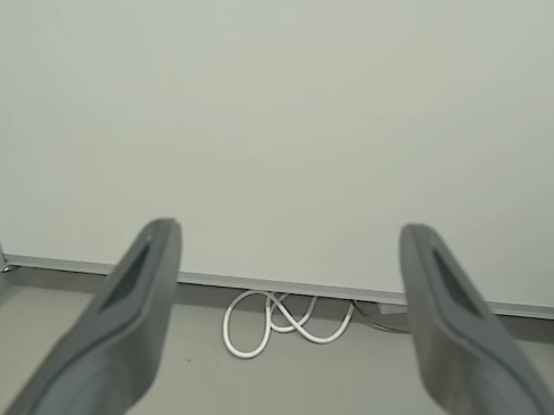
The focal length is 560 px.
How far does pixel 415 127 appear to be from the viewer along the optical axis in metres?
0.69

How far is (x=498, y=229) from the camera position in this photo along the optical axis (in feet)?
2.40

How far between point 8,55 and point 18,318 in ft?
1.42

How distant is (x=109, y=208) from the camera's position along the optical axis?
87.4 centimetres

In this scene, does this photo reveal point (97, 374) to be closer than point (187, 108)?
Yes

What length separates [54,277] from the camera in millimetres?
1044

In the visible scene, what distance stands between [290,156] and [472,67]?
0.26m

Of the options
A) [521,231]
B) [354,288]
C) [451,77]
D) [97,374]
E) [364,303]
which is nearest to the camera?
[97,374]

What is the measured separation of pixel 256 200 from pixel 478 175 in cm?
30.4

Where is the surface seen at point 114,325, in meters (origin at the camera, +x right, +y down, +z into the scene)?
(-0.024, 0.017, 0.082)

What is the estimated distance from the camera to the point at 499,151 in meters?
0.68

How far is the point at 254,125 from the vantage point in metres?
0.75

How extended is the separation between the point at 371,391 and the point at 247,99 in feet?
1.41

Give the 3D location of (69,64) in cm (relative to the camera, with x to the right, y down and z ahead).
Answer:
(-28.5, -19.6, 77.3)

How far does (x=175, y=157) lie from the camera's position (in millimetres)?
803

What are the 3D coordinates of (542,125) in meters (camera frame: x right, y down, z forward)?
(0.316, -0.098, 0.656)

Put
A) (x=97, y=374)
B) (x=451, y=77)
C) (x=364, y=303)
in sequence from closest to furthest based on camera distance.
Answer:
(x=97, y=374) → (x=451, y=77) → (x=364, y=303)

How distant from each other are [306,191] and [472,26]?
11.75 inches

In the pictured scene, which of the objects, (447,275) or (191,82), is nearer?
(447,275)

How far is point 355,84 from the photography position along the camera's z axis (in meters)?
0.69

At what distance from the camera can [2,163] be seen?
2.907ft

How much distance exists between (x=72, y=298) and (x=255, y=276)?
351 millimetres
